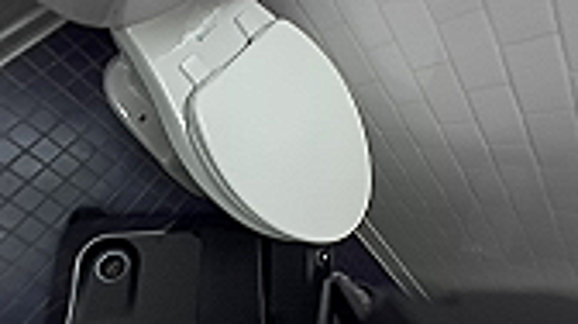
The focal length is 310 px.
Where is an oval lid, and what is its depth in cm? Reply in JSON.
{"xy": [276, 122], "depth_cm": 58.5}
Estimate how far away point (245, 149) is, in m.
0.541
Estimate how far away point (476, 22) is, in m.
0.504
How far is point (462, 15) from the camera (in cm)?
50.7
